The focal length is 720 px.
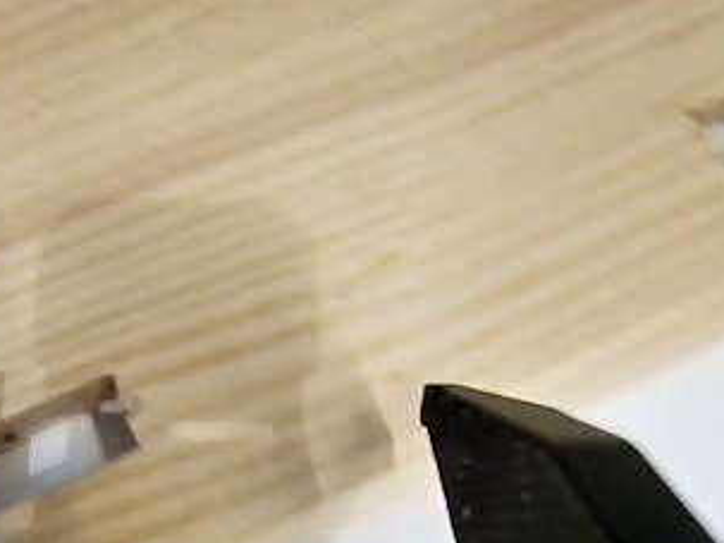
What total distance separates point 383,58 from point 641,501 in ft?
0.32

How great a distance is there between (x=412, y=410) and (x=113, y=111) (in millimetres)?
75

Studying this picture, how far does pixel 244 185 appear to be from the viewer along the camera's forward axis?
0.13 metres

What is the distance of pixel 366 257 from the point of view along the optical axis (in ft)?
0.41

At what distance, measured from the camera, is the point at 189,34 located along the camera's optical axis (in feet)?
0.46

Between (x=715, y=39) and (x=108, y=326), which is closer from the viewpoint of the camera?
(x=108, y=326)

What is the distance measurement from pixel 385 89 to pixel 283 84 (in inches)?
0.73

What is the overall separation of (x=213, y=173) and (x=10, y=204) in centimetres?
3.6

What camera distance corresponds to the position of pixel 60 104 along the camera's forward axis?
0.13m

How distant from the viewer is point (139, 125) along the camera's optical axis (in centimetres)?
13.0

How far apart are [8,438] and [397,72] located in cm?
9.4

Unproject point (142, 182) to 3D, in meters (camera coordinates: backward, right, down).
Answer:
(-0.125, -0.038, -0.016)

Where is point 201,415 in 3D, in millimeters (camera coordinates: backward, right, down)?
(-107, -24, 22)

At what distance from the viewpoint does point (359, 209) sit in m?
0.13

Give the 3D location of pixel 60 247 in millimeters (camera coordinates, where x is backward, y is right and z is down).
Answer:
(-117, -51, -5)

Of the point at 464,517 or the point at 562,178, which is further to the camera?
the point at 562,178

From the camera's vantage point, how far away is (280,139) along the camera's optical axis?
0.13 metres

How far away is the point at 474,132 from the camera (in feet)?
0.45

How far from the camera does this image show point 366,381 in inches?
4.46

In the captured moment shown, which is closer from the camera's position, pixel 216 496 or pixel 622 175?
pixel 216 496

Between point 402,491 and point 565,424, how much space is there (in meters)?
0.03
